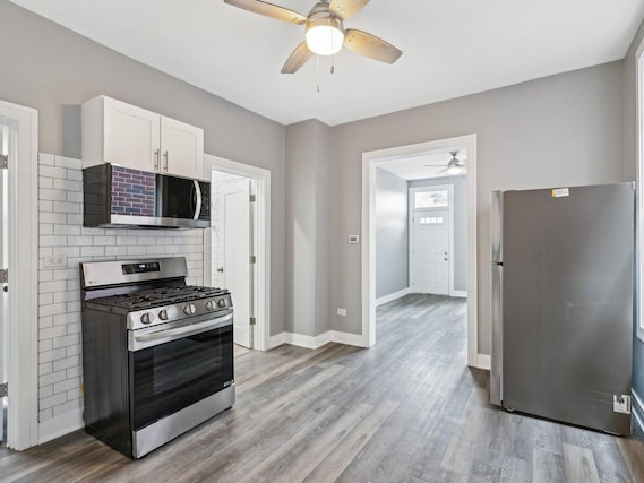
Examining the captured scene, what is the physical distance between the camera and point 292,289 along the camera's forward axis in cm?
446

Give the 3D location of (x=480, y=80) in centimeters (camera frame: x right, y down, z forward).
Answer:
(154, -155, 324)

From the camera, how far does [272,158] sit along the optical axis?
432 centimetres

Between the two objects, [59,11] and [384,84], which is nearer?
[59,11]

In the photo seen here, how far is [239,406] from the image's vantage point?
9.21 ft

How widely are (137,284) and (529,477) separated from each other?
297 cm

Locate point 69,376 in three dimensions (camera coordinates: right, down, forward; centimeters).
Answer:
(-177, 95, 249)

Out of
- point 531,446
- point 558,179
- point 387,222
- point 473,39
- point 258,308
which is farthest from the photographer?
point 387,222

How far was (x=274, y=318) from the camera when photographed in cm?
434

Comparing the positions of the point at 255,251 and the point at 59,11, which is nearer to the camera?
the point at 59,11

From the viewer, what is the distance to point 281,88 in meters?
3.47

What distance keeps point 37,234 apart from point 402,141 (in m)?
3.46

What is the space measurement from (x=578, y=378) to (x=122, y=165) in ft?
11.7

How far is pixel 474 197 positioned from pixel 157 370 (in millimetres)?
3193

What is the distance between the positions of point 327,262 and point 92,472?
3033mm

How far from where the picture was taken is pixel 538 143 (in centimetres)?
319

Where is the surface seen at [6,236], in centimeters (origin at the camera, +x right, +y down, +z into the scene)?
(-203, -3, 230)

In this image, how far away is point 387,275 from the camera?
7433 mm

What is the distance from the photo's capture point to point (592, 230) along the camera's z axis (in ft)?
7.63

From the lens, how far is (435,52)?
9.08ft

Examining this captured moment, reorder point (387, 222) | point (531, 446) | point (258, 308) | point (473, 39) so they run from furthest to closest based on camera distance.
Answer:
point (387, 222)
point (258, 308)
point (473, 39)
point (531, 446)

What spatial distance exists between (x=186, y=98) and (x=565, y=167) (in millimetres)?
3616

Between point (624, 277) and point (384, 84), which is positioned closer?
point (624, 277)
